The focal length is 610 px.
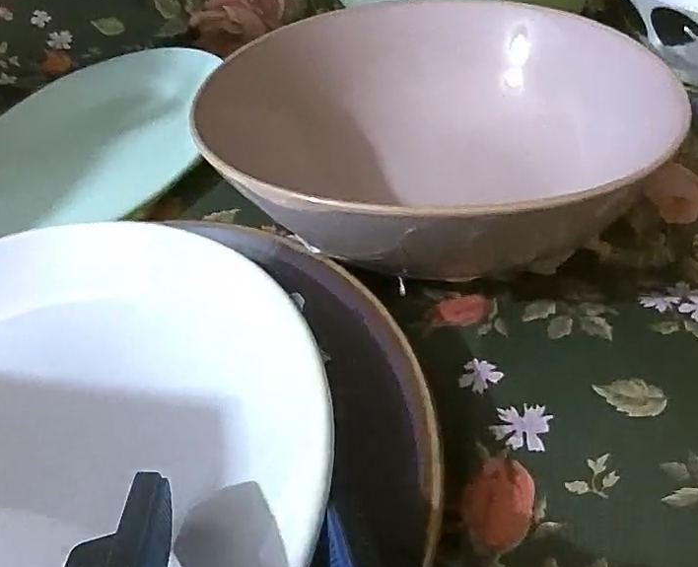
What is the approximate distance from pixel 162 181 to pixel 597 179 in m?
0.180

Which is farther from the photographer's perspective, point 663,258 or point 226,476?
point 663,258

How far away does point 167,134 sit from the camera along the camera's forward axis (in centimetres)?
29.3

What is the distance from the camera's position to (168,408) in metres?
0.144

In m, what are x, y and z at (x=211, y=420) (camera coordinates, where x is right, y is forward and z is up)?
(-0.032, 0.137, -0.032)

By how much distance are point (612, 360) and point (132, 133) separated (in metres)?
0.257

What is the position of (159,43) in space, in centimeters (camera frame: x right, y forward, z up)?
(-10.8, 33.6, 14.7)

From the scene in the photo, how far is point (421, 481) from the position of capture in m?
0.120

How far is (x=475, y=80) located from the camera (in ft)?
0.779

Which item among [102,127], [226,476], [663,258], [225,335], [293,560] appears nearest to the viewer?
[293,560]

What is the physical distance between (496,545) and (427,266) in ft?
0.233

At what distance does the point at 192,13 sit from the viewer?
0.327 m

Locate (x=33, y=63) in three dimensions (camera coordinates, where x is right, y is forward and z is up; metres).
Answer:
(-0.188, 0.325, 0.142)

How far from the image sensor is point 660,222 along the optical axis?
0.664ft

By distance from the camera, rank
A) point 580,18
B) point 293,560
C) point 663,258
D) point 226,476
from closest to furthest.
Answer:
point 293,560 < point 226,476 < point 663,258 < point 580,18

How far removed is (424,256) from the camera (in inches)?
5.89

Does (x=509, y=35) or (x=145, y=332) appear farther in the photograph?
(x=509, y=35)

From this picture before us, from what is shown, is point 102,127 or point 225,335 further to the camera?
point 102,127

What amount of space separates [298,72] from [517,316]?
0.416ft

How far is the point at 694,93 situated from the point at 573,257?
0.152 m

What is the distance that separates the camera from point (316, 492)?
10.9 centimetres

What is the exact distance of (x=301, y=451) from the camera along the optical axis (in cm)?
11.7

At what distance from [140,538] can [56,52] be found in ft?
1.081
